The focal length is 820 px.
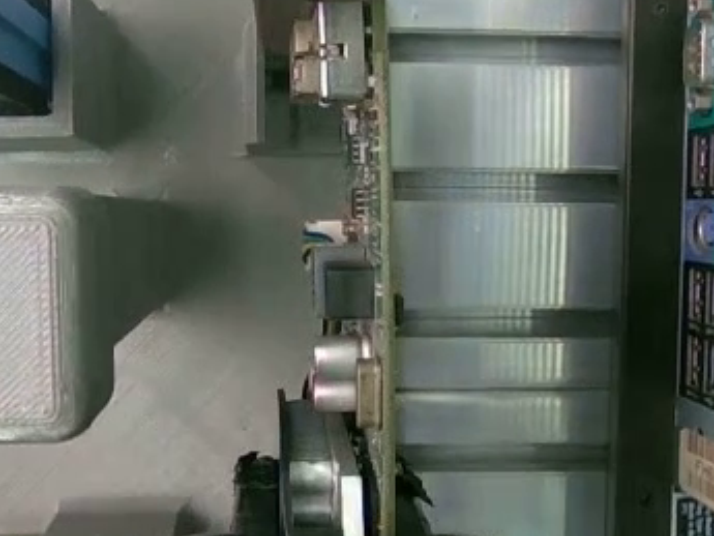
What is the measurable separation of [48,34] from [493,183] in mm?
128

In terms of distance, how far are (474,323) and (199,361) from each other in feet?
0.26

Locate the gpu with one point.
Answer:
(367, 253)

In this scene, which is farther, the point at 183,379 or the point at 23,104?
the point at 183,379

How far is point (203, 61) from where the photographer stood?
0.729ft

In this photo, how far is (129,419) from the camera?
0.23m

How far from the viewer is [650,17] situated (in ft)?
0.73

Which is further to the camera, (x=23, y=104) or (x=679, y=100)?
(x=679, y=100)

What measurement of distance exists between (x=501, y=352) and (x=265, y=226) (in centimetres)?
7.8

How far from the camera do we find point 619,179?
23.2cm

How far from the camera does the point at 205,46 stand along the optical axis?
8.75 inches

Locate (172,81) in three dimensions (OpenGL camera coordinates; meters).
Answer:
(-0.051, 0.052, -0.222)

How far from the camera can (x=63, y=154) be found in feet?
0.71

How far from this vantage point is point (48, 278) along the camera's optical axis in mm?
86

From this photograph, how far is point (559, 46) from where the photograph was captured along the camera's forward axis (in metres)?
0.24

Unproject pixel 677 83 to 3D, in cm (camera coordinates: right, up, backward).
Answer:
(8.6, 5.0, -22.5)

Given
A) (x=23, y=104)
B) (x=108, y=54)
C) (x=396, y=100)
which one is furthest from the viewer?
(x=396, y=100)

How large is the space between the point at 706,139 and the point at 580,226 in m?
0.04
